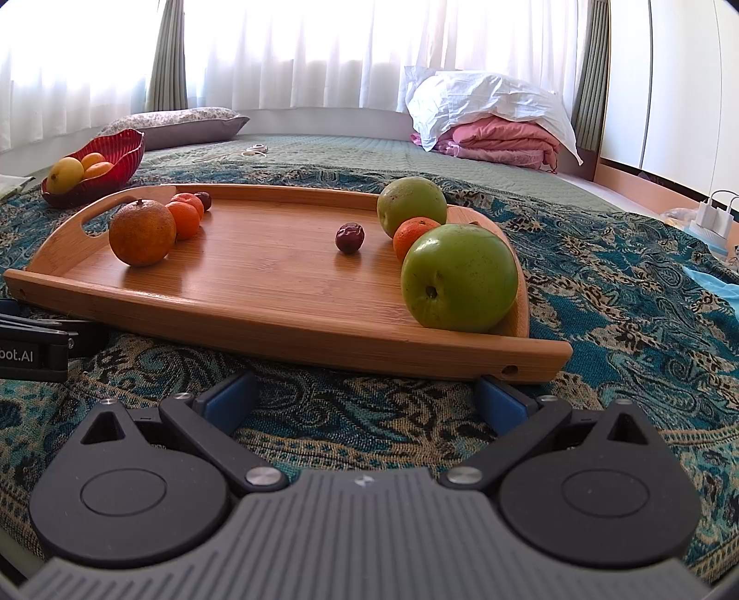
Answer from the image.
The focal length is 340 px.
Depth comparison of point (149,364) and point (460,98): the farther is point (460,98).
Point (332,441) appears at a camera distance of 12.1 cm.
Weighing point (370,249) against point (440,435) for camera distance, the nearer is point (440,435).
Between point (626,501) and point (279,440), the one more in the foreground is point (626,501).
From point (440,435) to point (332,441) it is 4.3 cm.
